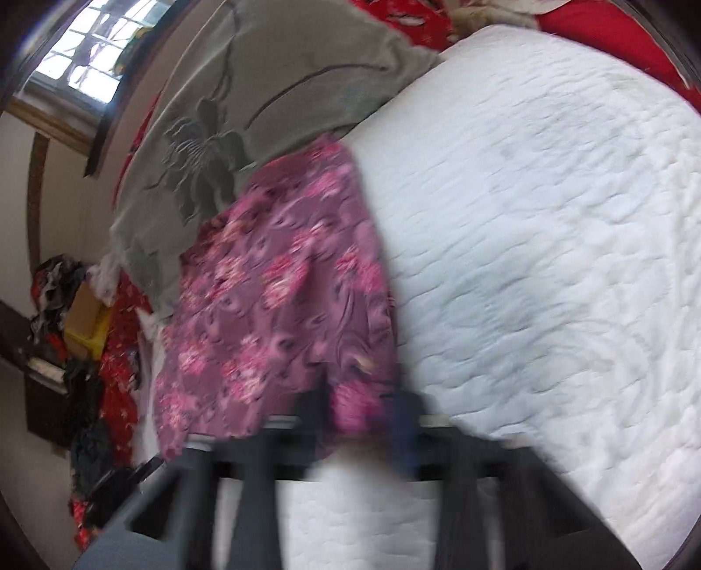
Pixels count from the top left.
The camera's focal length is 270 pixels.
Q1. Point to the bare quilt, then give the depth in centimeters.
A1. (548, 228), 8.9 cm

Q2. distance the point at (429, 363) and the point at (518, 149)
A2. Just about 12.2 cm.

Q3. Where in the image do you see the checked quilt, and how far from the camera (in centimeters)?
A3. The camera can't see the checked quilt from here.

